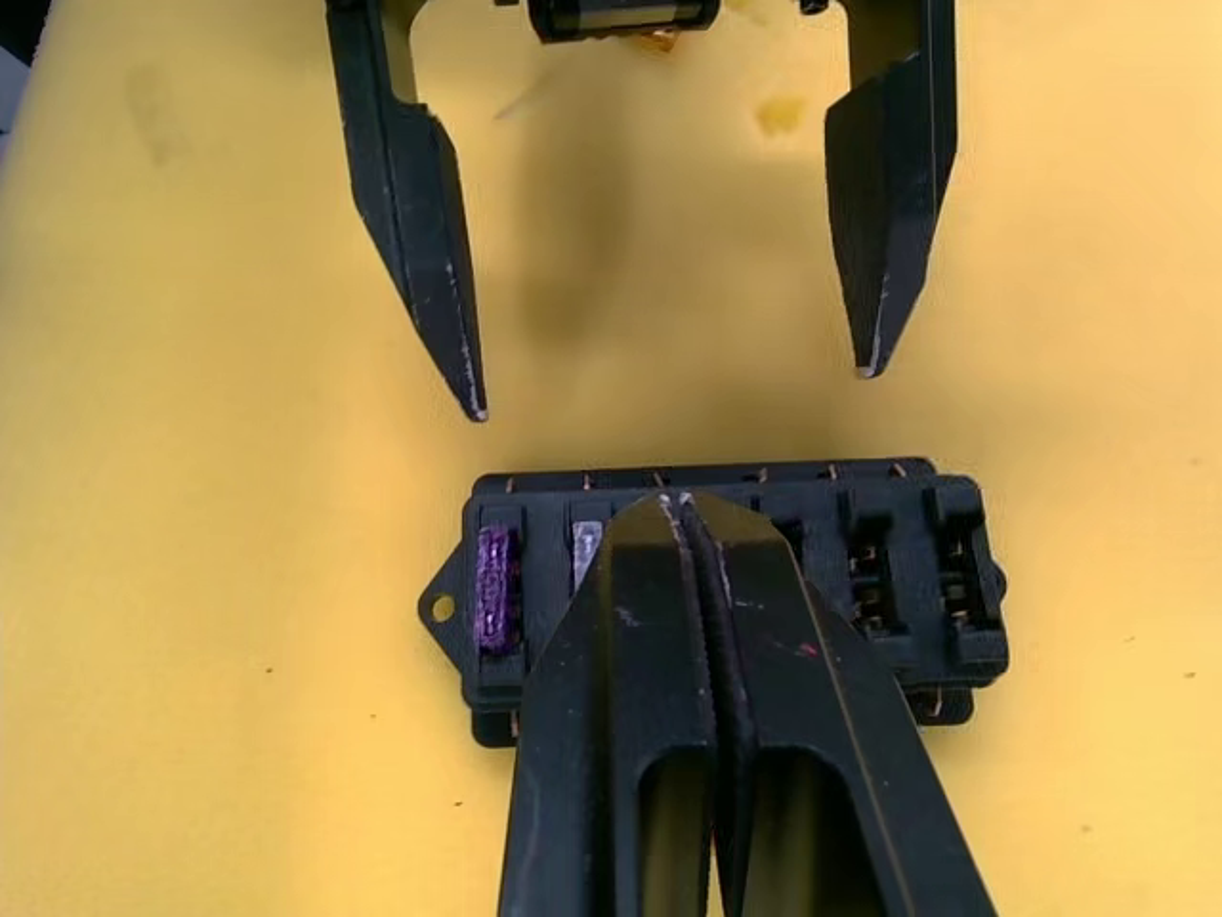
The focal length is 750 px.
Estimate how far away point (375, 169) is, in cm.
12.1
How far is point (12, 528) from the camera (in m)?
0.150
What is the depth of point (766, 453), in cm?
16.1
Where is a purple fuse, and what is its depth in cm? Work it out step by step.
Location: (499, 616)
Edge pixels: (498, 526), (498, 654)
Apparent size = 654 - 526 = 128 px
Real size: about 2.0 cm
Depth = focal length * real size / apparent size = 750 * 2.0 / 128 = 11.7 cm
